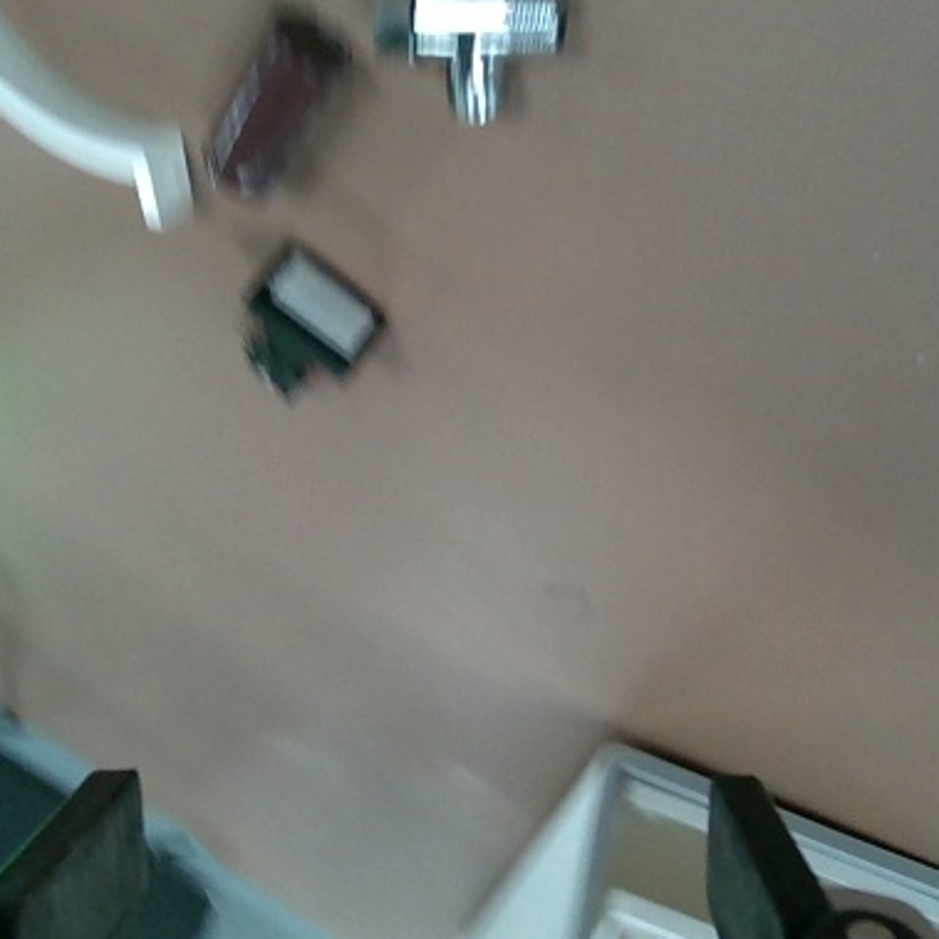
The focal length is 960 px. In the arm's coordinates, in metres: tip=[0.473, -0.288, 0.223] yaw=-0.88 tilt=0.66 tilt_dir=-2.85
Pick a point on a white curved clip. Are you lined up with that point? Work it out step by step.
White curved clip: pixel (95, 137)
Going straight down, the gripper lands at: (643, 237)
Error right in the image ≈ -0.203 m
Error up in the image ≈ 0.024 m
Image right, in the arm's axes = (cos(yaw), sin(yaw)) = (cos(-0.88), sin(-0.88)) = (0.637, -0.771)
Image up, in the arm's axes = (-sin(yaw), cos(yaw)) = (0.771, 0.637)
Move = error right × image right + error up × image up = -0.203 × (0.637, -0.771) + 0.024 × (0.771, 0.637) = (-0.111, 0.172) m
New position = tip + move = (0.473, -0.288) + (-0.111, 0.172) = (0.362, -0.116) m
Length of the move = √((-0.111)² + 0.172²) = 0.205 m
Lined up (within 0.02 m)? 0.205 ≥ 0.02, so no
